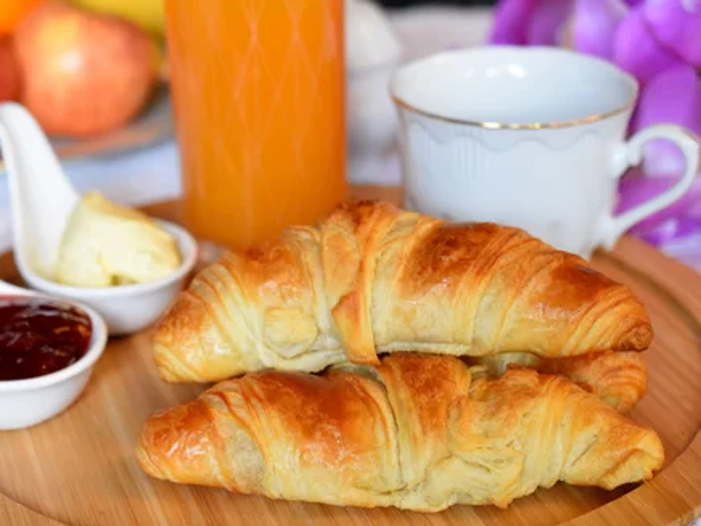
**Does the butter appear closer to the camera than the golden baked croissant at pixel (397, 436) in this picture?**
No

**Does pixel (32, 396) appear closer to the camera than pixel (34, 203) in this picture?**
Yes

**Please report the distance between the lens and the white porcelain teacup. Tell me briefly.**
About 56.6 centimeters from the camera.

